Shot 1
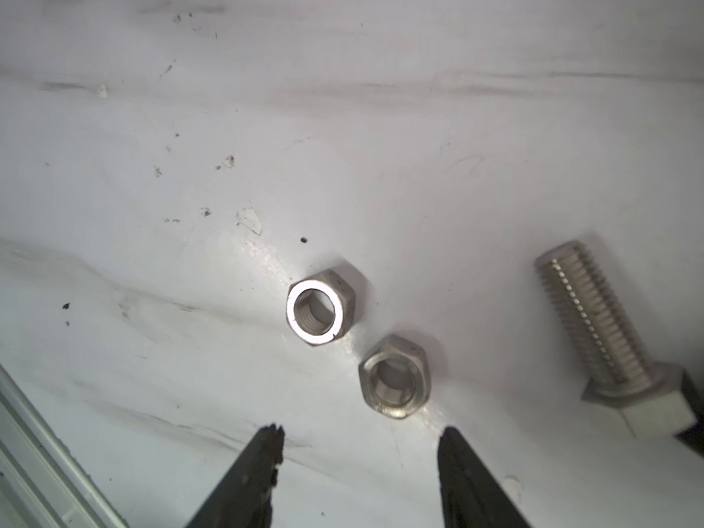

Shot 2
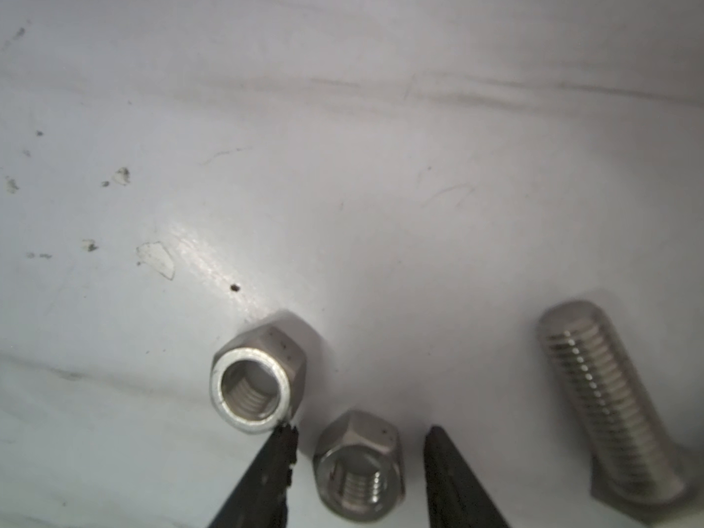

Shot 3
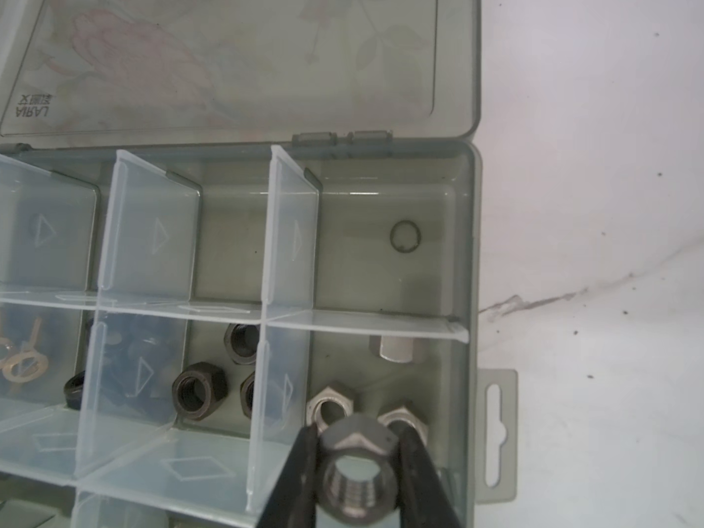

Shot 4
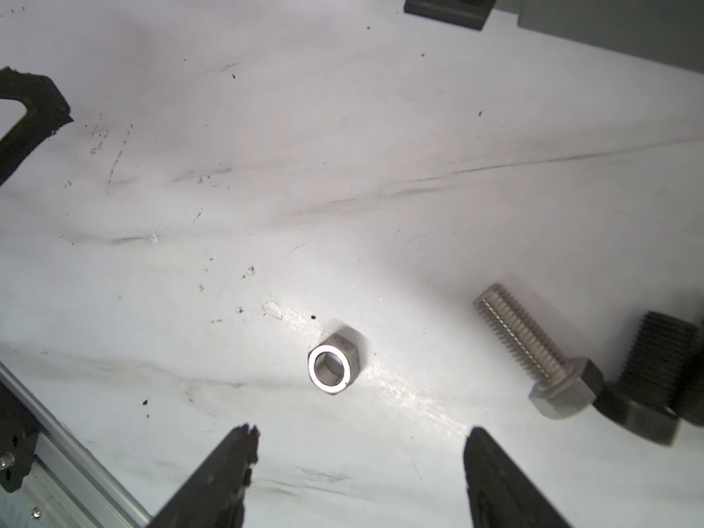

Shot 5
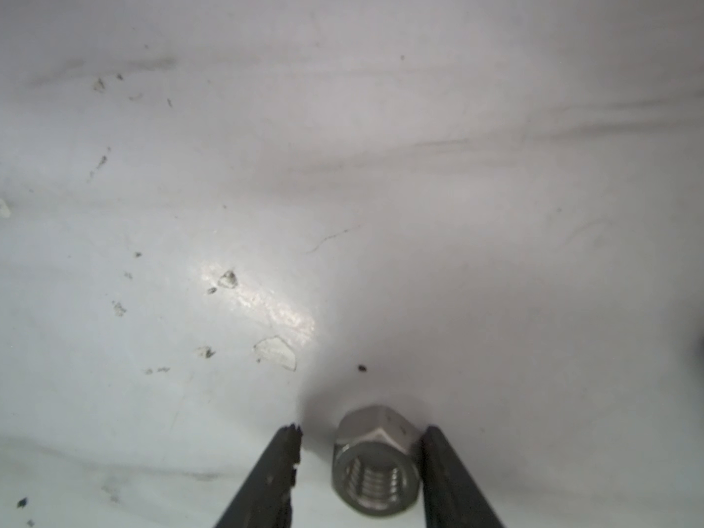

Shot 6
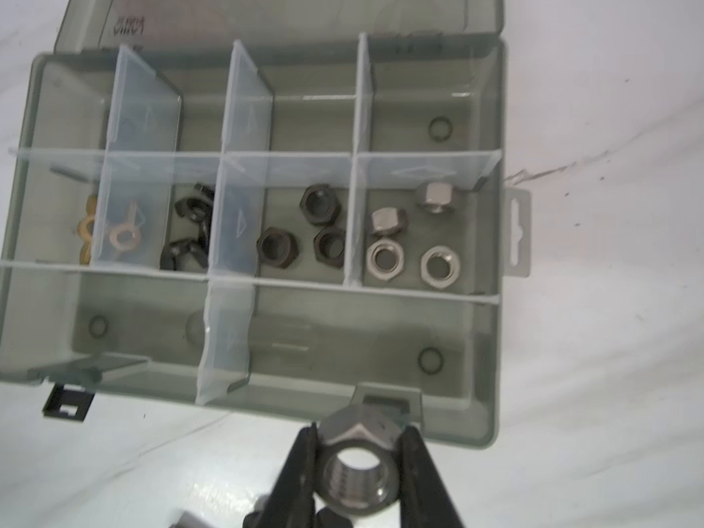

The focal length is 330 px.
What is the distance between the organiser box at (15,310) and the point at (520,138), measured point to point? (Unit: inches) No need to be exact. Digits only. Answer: 13
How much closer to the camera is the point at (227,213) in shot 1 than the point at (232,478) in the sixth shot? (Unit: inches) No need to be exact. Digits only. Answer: 3
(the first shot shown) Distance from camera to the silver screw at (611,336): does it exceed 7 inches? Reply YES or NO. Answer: NO.
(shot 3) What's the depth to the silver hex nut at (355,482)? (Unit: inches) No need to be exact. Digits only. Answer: 4
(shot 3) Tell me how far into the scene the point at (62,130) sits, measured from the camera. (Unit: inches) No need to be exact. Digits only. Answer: 8
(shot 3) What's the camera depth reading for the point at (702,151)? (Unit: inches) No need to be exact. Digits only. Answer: 6
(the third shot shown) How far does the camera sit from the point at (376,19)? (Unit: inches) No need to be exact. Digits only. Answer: 7
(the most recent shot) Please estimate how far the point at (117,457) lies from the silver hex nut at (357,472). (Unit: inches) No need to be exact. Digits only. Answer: 10
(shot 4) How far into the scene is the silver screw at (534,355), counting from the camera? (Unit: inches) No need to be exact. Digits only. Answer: 5
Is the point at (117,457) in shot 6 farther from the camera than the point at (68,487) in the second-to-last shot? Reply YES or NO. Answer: YES.
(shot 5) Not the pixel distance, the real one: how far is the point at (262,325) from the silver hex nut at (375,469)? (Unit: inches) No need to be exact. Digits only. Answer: 2
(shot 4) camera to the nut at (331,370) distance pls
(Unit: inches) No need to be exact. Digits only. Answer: 7
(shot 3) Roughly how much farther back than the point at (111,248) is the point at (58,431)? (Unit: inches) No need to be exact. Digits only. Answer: 1
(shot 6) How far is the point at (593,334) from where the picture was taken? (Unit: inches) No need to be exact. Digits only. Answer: 8
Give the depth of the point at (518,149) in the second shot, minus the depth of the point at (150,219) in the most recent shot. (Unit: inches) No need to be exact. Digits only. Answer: -6
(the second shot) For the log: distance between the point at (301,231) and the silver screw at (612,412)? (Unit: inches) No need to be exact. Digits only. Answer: 3
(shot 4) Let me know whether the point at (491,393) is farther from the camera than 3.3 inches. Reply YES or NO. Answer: YES.
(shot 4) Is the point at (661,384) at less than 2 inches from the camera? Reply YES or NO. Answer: NO.
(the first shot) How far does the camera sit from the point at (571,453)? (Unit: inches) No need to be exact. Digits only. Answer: 4
